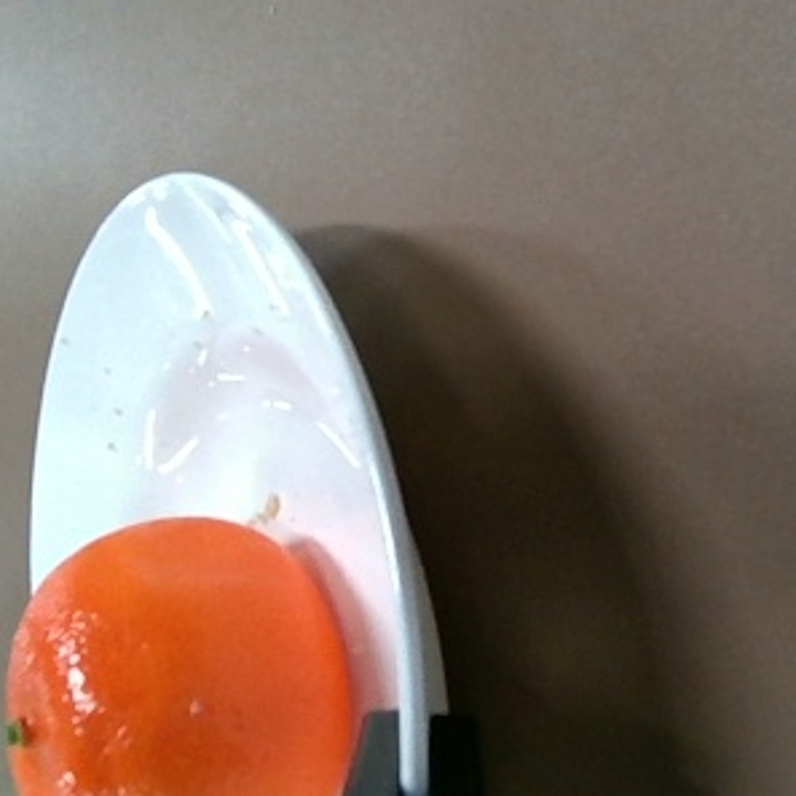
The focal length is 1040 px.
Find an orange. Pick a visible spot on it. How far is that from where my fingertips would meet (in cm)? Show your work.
Where the fingertips would meet: at (431, 778), depth ≈ 16.4 cm
Orange: at (180, 703), depth ≈ 17.1 cm
Ahead = object depth - fingertip depth = 17.1 - 16.4 = 0.7 cm
Right of the fingertips ≈ -4.2 cm
Down from the fingertips ≈ -1.0 cm
Distance = sqrt(ahead^2 + right^2 + down^2) = sqrt(0.7^2 + (-4.2)^2 + (-1.0)^2) = 4.4 cm
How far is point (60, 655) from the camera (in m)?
0.176
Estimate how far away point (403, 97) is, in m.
0.207
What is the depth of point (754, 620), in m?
0.151
